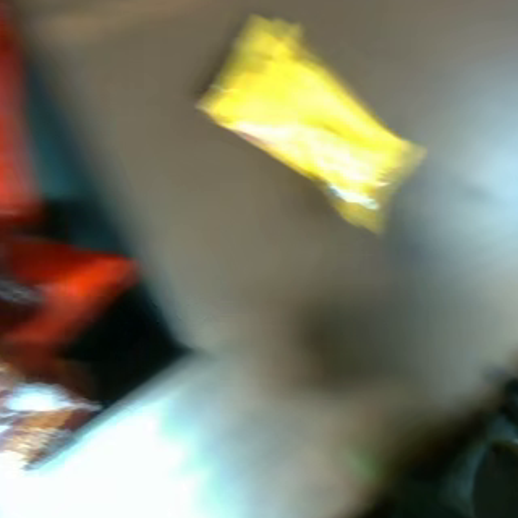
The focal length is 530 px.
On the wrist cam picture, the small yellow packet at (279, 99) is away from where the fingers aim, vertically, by 33 mm up.
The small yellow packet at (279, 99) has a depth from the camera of 287 mm.
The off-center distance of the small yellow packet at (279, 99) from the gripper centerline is 31 mm to the right.
